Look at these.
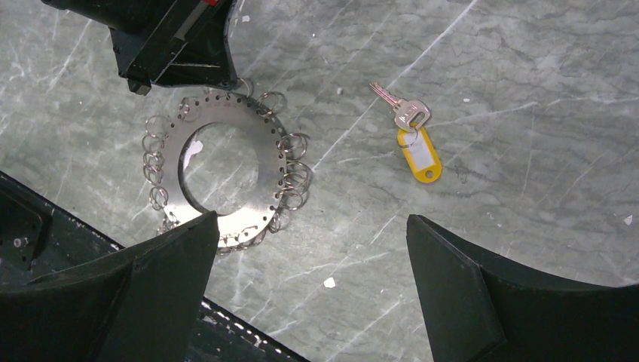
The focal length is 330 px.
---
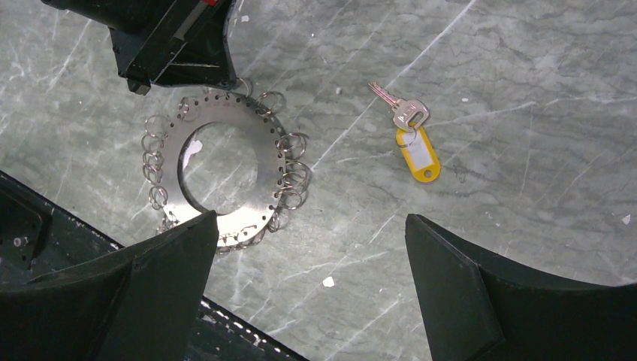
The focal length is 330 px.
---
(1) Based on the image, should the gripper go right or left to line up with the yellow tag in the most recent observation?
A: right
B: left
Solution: A
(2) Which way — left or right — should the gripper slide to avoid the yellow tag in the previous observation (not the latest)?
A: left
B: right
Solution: A
